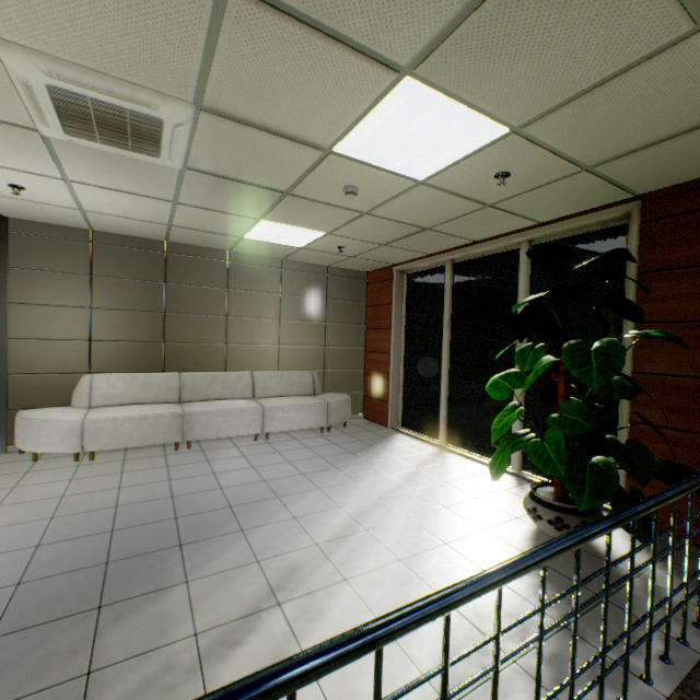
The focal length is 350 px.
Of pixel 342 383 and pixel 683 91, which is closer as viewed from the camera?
pixel 683 91

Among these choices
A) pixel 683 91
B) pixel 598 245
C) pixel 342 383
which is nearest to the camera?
pixel 683 91

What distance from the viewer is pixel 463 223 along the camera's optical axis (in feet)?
14.8

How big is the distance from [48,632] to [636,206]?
5.76m

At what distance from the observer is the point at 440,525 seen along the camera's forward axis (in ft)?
11.0

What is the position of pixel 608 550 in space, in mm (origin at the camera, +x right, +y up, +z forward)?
(1155, -896, 1562)

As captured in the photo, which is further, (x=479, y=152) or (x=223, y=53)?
(x=479, y=152)

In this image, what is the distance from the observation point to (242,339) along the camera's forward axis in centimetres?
652

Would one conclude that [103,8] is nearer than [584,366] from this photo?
Yes

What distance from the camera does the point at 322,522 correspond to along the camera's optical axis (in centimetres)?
333

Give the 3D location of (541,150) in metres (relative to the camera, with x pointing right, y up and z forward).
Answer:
(1.52, 1.58, 2.77)

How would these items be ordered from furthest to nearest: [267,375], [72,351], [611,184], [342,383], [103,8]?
1. [342,383]
2. [267,375]
3. [72,351]
4. [611,184]
5. [103,8]

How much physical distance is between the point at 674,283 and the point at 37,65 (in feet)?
16.7

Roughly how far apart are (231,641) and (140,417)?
3850 mm

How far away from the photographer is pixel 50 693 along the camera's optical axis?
167cm

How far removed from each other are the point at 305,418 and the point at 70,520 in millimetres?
3543

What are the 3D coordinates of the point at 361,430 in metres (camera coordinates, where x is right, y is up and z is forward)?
(0.22, -1.57, 6.83)

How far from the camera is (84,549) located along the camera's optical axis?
2.79 m

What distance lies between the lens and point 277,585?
246cm

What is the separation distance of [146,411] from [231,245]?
2967mm

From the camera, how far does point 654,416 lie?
3.40 meters

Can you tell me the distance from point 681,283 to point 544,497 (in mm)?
2352

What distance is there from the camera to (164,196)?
155 inches
